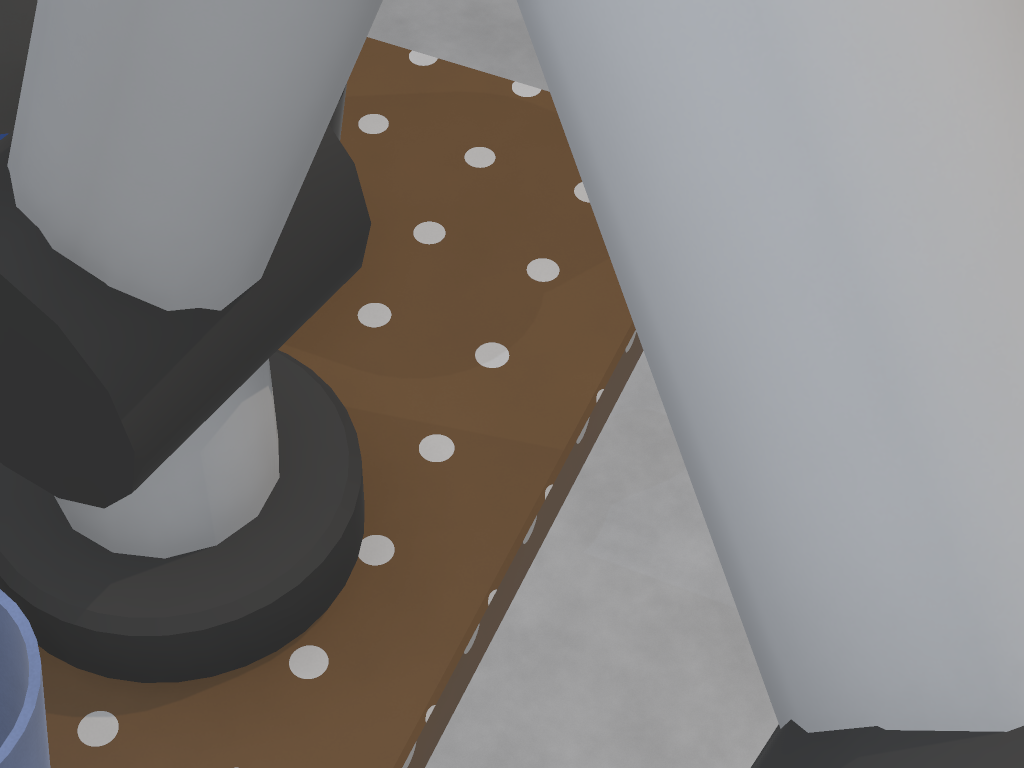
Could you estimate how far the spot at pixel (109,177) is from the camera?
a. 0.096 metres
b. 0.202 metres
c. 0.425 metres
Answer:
c.
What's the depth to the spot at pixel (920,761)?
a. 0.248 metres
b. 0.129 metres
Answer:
a.
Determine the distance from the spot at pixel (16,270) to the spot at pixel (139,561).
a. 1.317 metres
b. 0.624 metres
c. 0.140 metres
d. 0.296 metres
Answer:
c.
